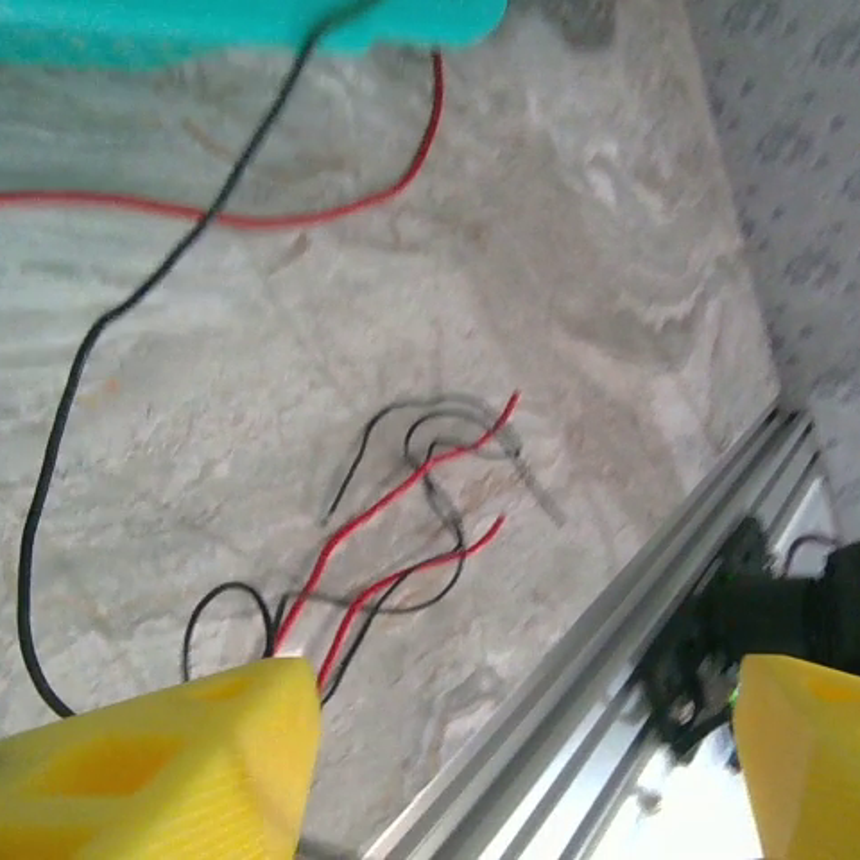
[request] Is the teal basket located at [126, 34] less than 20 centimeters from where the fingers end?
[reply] Yep
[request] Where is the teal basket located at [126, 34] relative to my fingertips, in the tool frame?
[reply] 5.9 centimeters left, 8.0 centimeters up, 4.7 centimeters forward
